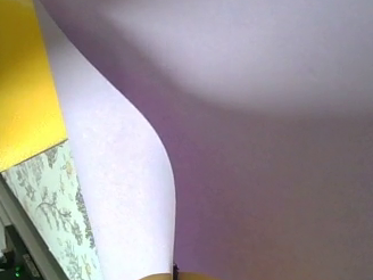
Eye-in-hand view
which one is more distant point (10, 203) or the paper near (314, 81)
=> Point (10, 203), by depth.
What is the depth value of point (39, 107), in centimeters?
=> It's roughly 11.7 cm from the lens.
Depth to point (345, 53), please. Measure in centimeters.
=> I'd say 10.8 cm.
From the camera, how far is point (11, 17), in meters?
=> Point (11, 17) sits about 0.109 m away.
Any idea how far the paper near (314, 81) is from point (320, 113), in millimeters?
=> About 8 mm apart.
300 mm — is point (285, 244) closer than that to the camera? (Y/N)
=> Y.
